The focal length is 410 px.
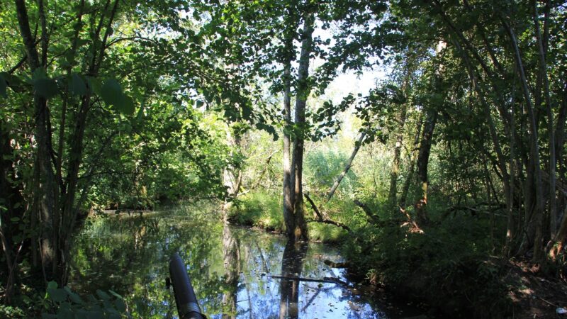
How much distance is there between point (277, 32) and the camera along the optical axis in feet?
21.3

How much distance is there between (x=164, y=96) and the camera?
6234mm

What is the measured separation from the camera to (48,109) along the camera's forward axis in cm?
449

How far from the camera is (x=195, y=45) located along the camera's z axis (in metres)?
5.16

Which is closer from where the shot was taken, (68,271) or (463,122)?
(68,271)

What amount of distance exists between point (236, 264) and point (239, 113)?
7085mm

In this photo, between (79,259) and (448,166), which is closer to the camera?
(448,166)

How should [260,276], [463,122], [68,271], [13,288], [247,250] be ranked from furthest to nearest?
[247,250] > [260,276] > [463,122] > [68,271] > [13,288]

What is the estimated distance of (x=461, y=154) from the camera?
7.03m

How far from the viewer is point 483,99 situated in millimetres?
5840

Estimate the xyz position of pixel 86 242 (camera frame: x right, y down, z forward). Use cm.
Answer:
(-564, 239, 1174)

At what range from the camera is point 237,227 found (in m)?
16.6

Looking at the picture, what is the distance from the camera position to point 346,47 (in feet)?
20.6

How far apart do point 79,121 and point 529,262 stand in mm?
6329

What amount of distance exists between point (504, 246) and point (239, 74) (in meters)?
4.78

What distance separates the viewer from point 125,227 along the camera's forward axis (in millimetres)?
15227

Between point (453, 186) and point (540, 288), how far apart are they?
13.9 feet

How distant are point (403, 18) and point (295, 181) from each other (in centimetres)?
639

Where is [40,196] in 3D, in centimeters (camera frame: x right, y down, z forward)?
(-273, 41, 460)

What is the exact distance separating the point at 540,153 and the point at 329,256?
6.02 m

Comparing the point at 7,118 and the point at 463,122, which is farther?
the point at 463,122

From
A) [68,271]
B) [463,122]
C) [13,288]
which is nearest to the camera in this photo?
[13,288]

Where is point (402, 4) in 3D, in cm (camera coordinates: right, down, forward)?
(147, -192, 507)
